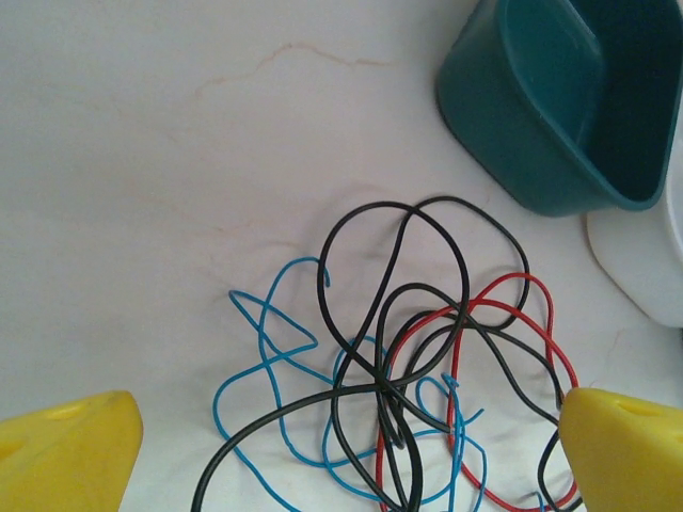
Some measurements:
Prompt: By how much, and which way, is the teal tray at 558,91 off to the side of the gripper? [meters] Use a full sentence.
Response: The side offset from the fingertips to the teal tray at 558,91 works out to 0.176 meters right.

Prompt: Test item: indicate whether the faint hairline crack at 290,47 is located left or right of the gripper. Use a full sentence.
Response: The side of the gripper that the faint hairline crack at 290,47 is on is the left.

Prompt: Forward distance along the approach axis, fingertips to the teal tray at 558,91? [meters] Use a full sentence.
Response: Along the gripper's pointing direction, the teal tray at 558,91 lies ahead of the fingertips by 0.301 meters.

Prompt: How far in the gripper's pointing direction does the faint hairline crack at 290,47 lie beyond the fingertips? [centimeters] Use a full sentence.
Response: In the pointing direction, the distance still to close between the jaws and the faint hairline crack at 290,47 is 18.2 centimeters.

